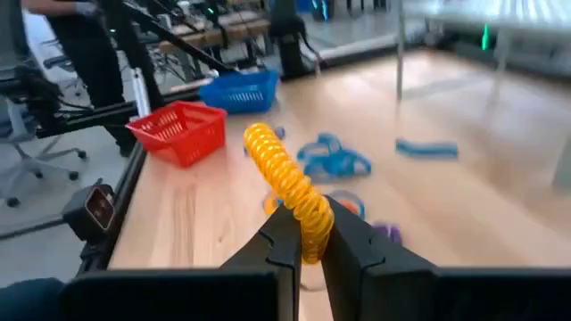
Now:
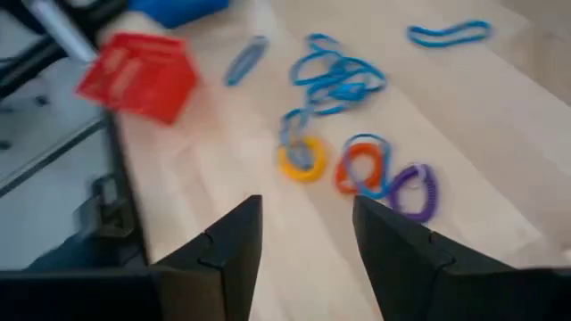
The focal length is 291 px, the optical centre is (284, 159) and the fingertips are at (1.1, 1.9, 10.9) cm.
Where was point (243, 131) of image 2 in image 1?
[243, 183]
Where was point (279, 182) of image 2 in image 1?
[258, 220]
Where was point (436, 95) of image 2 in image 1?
[412, 183]
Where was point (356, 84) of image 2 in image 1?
[346, 160]
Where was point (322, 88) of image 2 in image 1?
[318, 161]
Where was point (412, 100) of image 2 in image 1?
[392, 183]
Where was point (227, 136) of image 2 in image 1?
[229, 184]
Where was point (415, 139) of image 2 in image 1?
[388, 206]
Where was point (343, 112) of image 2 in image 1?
[331, 184]
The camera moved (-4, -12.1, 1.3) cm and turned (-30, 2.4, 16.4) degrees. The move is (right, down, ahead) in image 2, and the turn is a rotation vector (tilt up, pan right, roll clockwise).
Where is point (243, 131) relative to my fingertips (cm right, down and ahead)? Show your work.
Same point in image 1: (243, 183)
Lens distortion: small
Without the rotation = (243, 183) rotated by (30, -2.4, -16.4) degrees = (212, 38)
Shift in y = 38 - 131 = -93 px
Pixels from centre = 38 - 159 = -121 px
Depth = (focal length * move down - pixels from centre * move ahead) / shift = (291 * (-12.1) - (-121) * 1.3) / (-93) = (-3521.1 - (-157.3)) / (-93) = -3363.8 / (-93) = 36.2 cm
Right of the camera = (x - centre x) * depth / focal length = (243 - 284) * 36.2 / 291 = -5.1 cm
Down from the camera = (y - centre y) * depth / focal length = (131 - 159) * 36.2 / 291 = -3.5 cm
Offset = (right, down, depth) - fingertips = (-5.1, -3.5, 36.2) - (1.1, 1.9, 10.9) = (-6.2, -5.4, 25.3) cm
Is that point where the fingertips would close? no
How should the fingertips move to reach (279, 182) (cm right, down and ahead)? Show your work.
Same point in image 1: (258, 220)
Lens distortion: small
Without the rotation = (258, 220) rotated by (30, -2.4, -16.4) degrees = (241, 73)
Shift in y = 73 - 182 = -109 px
Pixels from centre = 73 - 159 = -86 px
Depth = (focal length * move down - pixels from centre * move ahead) / shift = (291 * (-12.1) - (-86) * 1.3) / (-109) = (-3521.1 - (-111.8)) / (-109) = -3409.3 / (-109) = 31.3 cm
Right of the camera = (x - centre x) * depth / focal length = (279 - 284) * 31.3 / 291 = -0.5 cm
Down from the camera = (y - centre y) * depth / focal length = (182 - 159) * 31.3 / 291 = 2.5 cm
Offset = (right, down, depth) - fingertips = (-0.5, 2.5, 31.3) - (1.1, 1.9, 10.9) = (-1.6, 0.6, 20.4) cm
Is that point where the fingertips would close? no
